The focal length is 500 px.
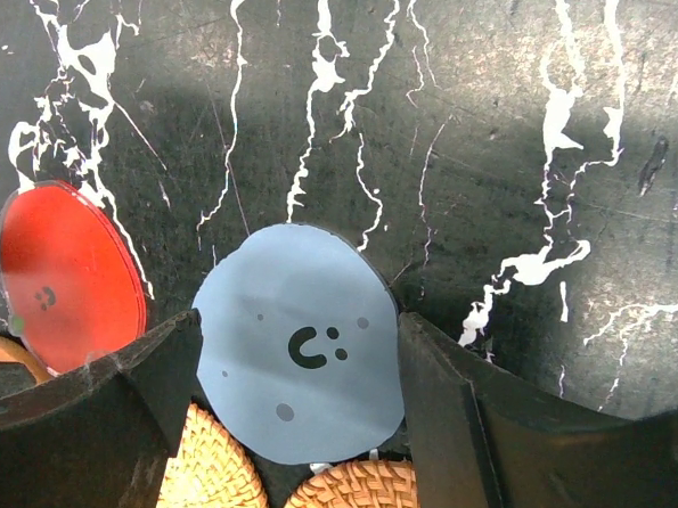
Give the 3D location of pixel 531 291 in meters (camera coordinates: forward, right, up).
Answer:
(0.139, 0.053, -0.010)

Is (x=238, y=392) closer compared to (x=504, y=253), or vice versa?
(x=504, y=253)

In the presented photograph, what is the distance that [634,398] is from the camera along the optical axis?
0.135 meters

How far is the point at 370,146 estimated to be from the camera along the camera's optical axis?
146 mm

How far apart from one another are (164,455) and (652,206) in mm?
132

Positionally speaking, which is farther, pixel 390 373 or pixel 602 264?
pixel 390 373

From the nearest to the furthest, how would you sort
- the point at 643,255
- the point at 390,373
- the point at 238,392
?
1. the point at 643,255
2. the point at 390,373
3. the point at 238,392

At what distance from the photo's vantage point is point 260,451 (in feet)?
0.596

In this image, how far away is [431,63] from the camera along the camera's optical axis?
135 millimetres

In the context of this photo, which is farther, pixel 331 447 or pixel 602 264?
pixel 331 447

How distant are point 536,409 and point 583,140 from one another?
0.080 m

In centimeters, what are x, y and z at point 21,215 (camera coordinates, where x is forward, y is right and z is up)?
(20.5, -13.6, 1.6)

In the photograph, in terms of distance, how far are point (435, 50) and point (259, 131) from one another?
5.9cm

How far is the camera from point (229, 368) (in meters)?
0.179

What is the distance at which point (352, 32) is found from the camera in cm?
14.1

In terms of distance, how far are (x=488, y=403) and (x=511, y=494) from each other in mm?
16

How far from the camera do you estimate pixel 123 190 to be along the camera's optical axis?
183mm

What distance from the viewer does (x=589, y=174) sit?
0.128 m

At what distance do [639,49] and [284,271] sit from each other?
11.3 centimetres

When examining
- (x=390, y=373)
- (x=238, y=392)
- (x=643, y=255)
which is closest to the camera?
(x=643, y=255)

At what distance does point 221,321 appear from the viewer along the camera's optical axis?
0.176 m

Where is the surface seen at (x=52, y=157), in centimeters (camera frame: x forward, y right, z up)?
(19.2, -11.4, 3.8)

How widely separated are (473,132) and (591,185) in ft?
0.108
